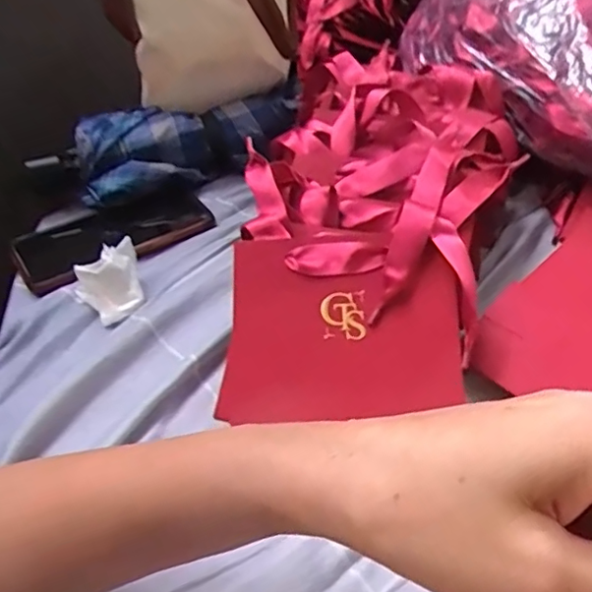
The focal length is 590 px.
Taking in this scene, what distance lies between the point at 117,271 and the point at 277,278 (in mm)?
135

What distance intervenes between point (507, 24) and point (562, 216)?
0.169m

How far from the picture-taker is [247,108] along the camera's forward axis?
22.62 inches

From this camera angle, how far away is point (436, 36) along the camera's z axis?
23.35 inches

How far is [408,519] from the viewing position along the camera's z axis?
150 mm

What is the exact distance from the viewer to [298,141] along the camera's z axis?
47.0 centimetres

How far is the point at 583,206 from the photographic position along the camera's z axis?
496mm

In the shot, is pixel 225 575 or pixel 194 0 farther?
pixel 194 0

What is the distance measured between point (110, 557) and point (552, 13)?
0.482 meters

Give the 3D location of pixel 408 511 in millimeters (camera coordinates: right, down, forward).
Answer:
(29, 55, 151)

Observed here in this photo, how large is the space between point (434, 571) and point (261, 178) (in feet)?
1.019

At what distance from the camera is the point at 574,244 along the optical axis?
0.447m

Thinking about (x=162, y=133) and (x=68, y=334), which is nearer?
(x=68, y=334)

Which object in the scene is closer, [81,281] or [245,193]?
[81,281]

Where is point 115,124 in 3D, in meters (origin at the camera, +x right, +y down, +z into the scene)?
(-0.169, -0.160, 0.549)

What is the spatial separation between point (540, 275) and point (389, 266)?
122 millimetres

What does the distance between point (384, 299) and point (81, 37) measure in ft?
1.430

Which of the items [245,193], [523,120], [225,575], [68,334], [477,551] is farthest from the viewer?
[245,193]

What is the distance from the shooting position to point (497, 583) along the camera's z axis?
14.7cm

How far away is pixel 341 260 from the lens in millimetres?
376

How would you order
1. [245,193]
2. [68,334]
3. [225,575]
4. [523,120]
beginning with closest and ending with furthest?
[225,575]
[68,334]
[523,120]
[245,193]

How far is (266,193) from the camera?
16.00 inches

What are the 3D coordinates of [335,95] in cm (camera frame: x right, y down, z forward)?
(3.3, -16.8, 49.4)
